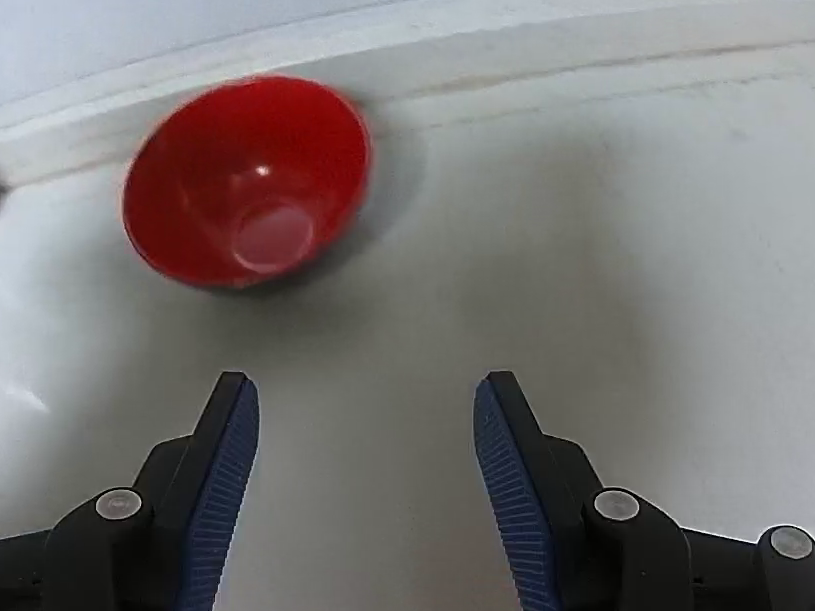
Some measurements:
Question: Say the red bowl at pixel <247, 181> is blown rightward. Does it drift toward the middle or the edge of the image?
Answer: the middle

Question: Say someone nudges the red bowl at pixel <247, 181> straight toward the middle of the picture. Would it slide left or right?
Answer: right

